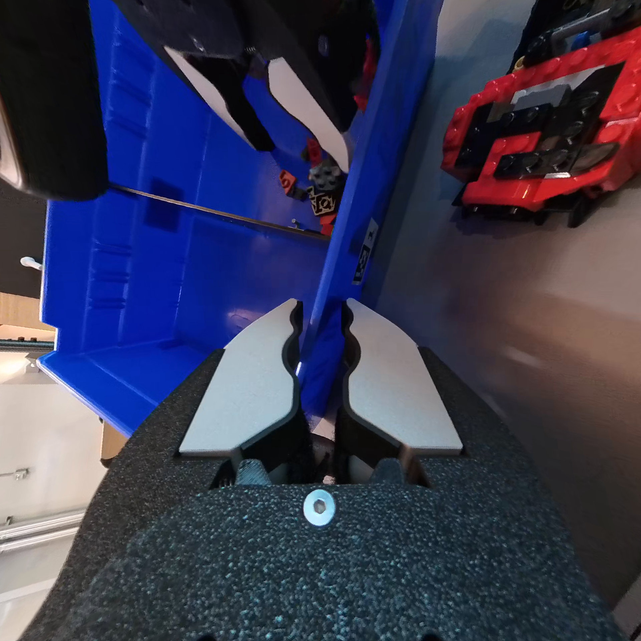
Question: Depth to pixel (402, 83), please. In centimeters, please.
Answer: 11.8 cm

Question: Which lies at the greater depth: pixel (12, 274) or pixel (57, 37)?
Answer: pixel (12, 274)

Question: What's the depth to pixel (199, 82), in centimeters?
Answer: 15.4 cm

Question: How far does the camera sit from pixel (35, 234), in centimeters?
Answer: 27.6 cm

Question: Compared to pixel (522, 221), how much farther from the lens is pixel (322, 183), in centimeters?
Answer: 7.6 cm

